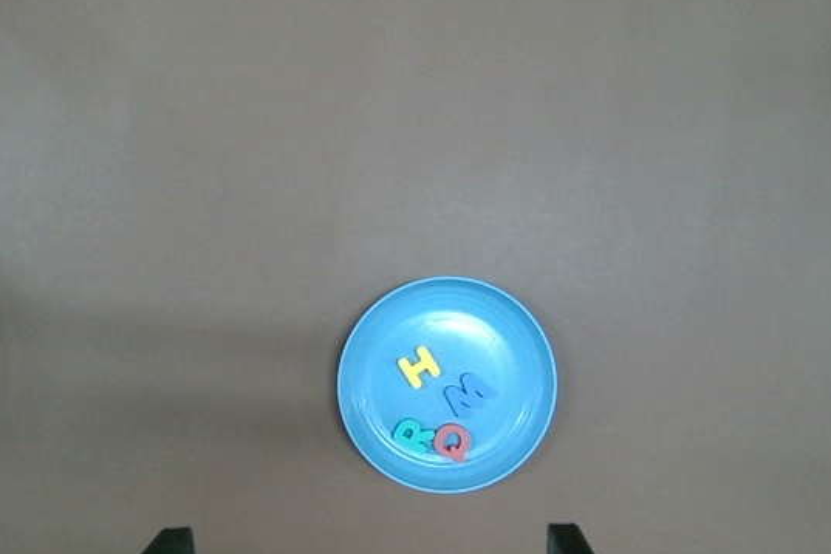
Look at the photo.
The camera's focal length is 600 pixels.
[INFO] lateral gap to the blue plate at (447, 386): right by 4.8 cm
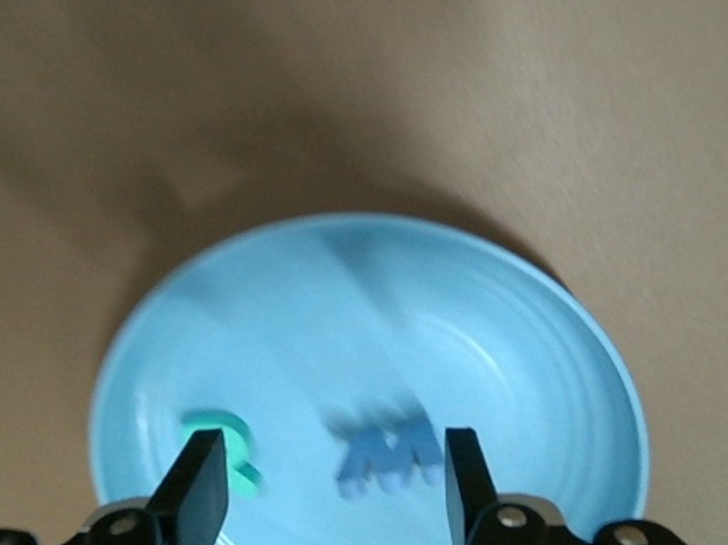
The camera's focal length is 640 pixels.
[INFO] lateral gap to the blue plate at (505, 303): right by 5.5 cm
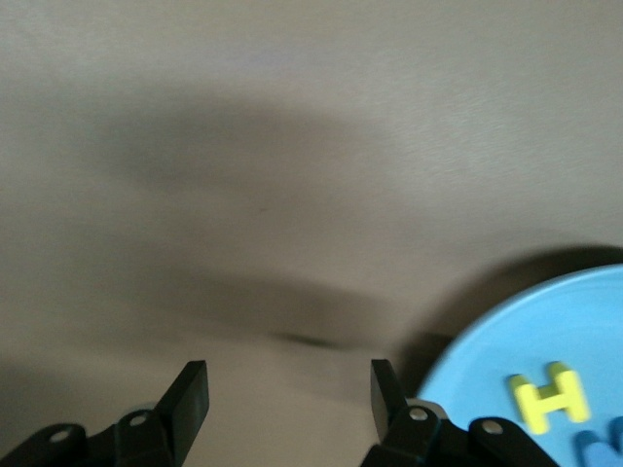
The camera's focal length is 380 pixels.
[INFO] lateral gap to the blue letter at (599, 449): right by 15.8 cm
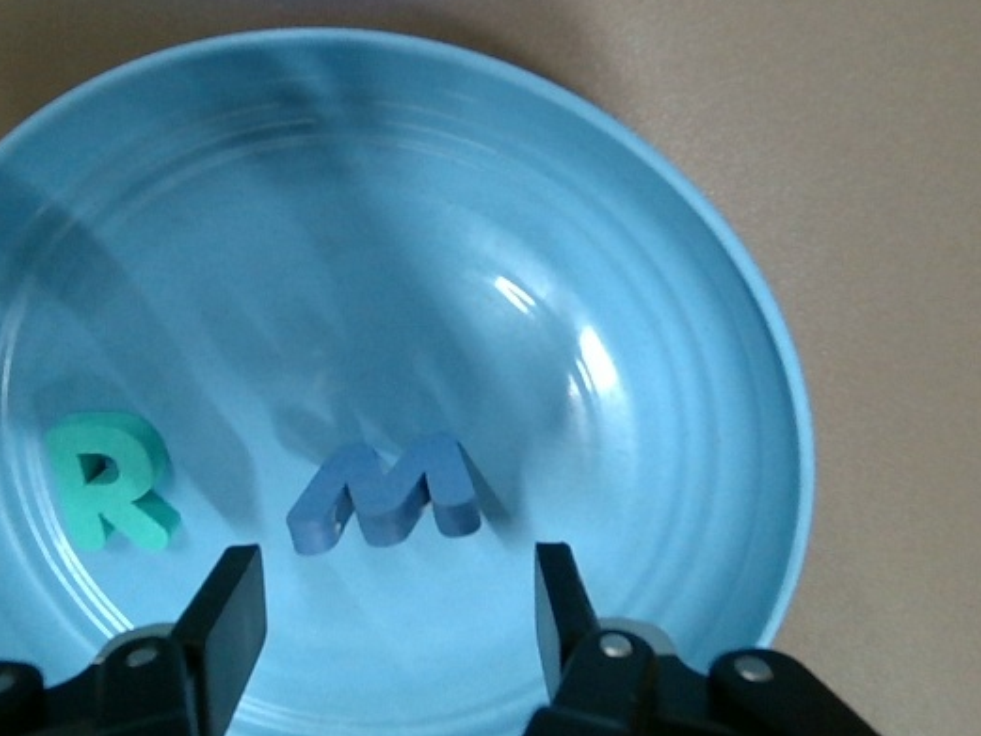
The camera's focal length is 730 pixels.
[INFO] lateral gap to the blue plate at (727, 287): right by 6.5 cm
